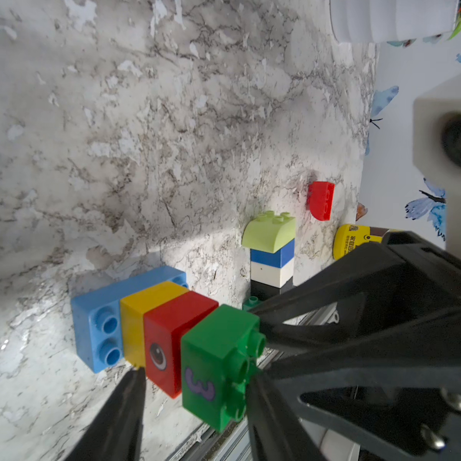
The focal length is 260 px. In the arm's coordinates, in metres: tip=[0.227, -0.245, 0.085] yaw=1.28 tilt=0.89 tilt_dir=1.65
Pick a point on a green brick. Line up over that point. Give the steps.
Green brick: at (220, 359)
Spot straight below the gripper: (162, 361)
Gap right in the picture ~ 0.004 m
Gap up in the picture ~ 0.011 m
Picture right, in the arm's axes = (cos(yaw), sin(yaw)) = (cos(1.28), sin(1.28)) = (0.287, 0.958)
Picture up, in the arm's axes = (-sin(yaw), cos(yaw)) = (-0.958, 0.287)
Move = gap right * picture right + gap up * picture up = 0.004 * (0.287, 0.958) + 0.011 * (-0.958, 0.287) = (-0.009, 0.007) m
New position = tip + move = (0.227, -0.245) + (-0.009, 0.007) = (0.218, -0.238) m
Length of the move = sqrt((-0.009)**2 + 0.007**2) = 0.011 m
Lined up already (within 0.02 m)? 0.011 < 0.02, so yes
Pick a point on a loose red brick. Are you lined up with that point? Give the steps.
Loose red brick: at (320, 199)
Spot straight below the gripper: (162, 361)
Gap right in the picture ~ 0.305 m
Gap up in the picture ~ 0.047 m
Picture right, in the arm's axes = (cos(yaw), sin(yaw)) = (cos(1.28), sin(1.28)) = (0.287, 0.958)
Picture up, in the arm's axes = (-sin(yaw), cos(yaw)) = (-0.958, 0.287)
Move = gap right * picture right + gap up * picture up = 0.305 * (0.287, 0.958) + 0.047 * (-0.958, 0.287) = (0.043, 0.306) m
New position = tip + move = (0.227, -0.245) + (0.043, 0.306) = (0.270, 0.061) m
Length of the move = sqrt(0.043**2 + 0.306**2) = 0.309 m
Lined up (within 0.02 m)? 0.309 >= 0.02, so no
